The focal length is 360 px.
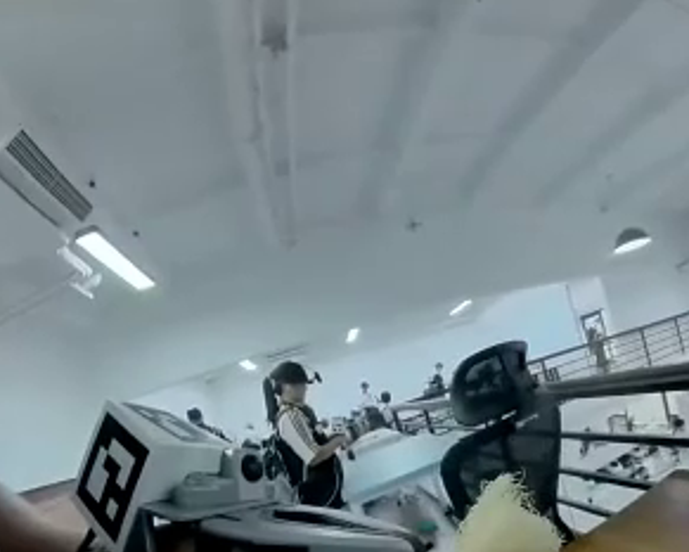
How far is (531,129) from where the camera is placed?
3.903 metres

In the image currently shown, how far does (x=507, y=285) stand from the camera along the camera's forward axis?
199.69 inches

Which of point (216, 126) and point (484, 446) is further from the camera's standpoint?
point (216, 126)

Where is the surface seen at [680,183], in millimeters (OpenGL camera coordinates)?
(5348, 2079, -4477)

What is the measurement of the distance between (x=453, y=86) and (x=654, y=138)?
308.8cm

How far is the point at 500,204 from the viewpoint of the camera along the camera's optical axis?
5.165 meters

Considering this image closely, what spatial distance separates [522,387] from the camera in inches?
32.84

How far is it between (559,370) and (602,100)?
4080 mm

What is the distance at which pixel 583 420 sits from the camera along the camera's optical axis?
171.99 inches

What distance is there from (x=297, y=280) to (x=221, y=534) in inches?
190.82

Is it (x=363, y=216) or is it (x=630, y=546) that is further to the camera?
(x=363, y=216)

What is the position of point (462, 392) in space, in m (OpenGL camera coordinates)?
(0.287, -0.282, -0.819)

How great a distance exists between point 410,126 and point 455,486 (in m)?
3.602

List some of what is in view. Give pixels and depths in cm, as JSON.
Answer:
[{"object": "scrubber", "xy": [496, 534], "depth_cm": 8.2}]

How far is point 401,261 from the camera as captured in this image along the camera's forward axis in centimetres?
506.9

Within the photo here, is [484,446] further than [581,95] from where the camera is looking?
No

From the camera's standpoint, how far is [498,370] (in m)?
0.848

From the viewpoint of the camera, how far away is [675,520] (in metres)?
0.383
